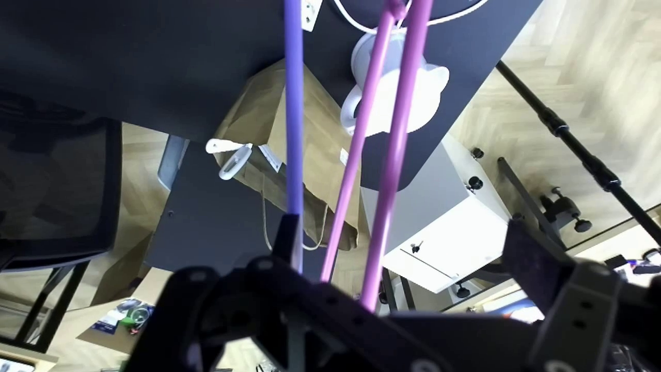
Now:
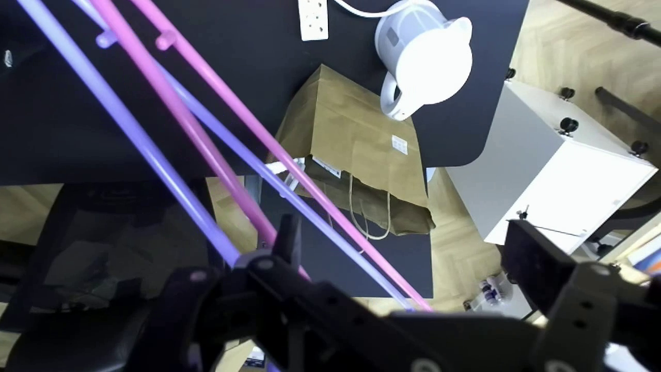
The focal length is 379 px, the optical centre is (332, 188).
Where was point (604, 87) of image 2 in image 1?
[505, 158]
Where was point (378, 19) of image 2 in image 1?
[363, 33]
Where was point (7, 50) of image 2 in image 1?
out of view
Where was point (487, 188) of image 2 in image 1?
[392, 216]
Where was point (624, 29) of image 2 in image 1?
[549, 124]
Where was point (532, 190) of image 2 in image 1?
[430, 230]
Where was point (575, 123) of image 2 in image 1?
[480, 183]
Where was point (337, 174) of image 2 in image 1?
[276, 168]
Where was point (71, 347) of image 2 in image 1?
out of view
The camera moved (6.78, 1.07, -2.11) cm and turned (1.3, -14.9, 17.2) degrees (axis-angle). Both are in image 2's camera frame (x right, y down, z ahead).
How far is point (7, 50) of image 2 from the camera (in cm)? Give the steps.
Same point in image 1: out of view, so can't triangulate
Depth ≈ 56.7 cm
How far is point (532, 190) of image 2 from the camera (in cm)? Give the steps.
Same point in image 1: (430, 230)
Lens distortion: small
With the camera's turn undone = (430, 230) rotated by (-1.3, 14.9, -17.2) degrees = (555, 194)
Shift in x = 555 − 532 = 23 px
Pixels from centre = 555 − 332 = 223 px
Depth = (focal length × move right − pixels from centre × move ahead) ÷ shift = (379 × 6.78 − 223 × (-2.11)) ÷ 23 = (2569.62 − (-470.53)) ÷ 23 = 3040.15 ÷ 23 = 132.2 cm
